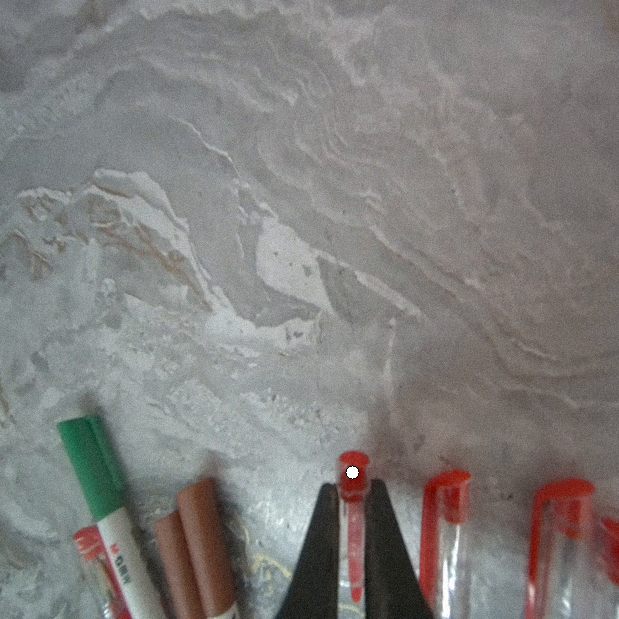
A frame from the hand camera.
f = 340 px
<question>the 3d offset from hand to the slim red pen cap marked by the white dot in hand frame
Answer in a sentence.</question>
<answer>The slim red pen cap marked by the white dot is 2mm to the right, 10mm up and 0mm forward.</answer>
